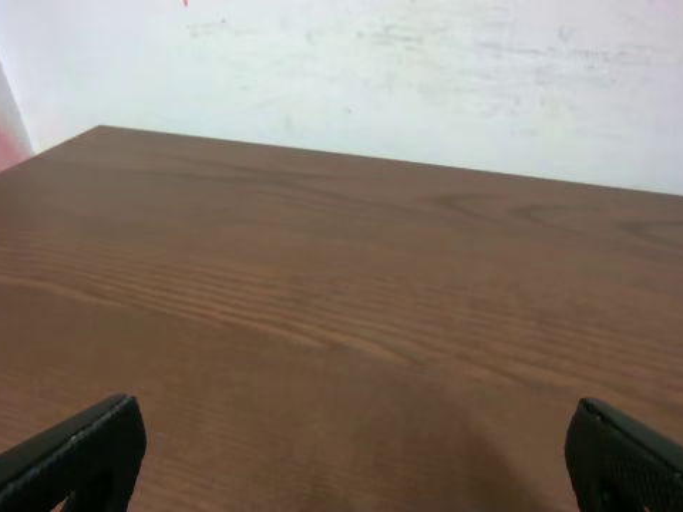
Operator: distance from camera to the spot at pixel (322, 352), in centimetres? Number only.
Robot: 33.1
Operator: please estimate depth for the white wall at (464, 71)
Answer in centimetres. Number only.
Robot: 57.3
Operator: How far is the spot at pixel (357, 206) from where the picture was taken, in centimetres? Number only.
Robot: 51.2
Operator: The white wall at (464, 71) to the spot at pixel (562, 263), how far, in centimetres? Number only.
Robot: 28.5
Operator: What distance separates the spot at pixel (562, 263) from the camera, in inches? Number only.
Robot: 16.7
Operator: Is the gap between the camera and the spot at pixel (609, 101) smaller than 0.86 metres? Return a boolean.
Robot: True
